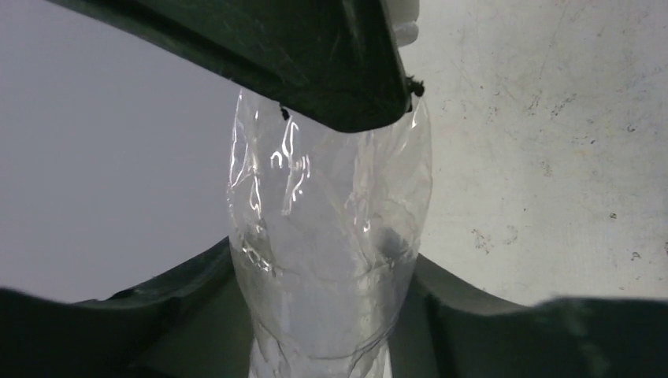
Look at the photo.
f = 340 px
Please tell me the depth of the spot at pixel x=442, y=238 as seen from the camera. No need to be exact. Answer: 0.52 m.
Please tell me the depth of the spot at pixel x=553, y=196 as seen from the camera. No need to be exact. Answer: 0.36 m.
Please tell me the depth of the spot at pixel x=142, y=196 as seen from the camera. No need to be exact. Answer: 0.61 m.
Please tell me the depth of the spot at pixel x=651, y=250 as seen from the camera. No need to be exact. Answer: 0.28 m.
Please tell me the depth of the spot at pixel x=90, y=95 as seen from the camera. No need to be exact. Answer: 0.58 m.
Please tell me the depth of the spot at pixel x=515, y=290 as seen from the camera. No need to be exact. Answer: 0.40 m.
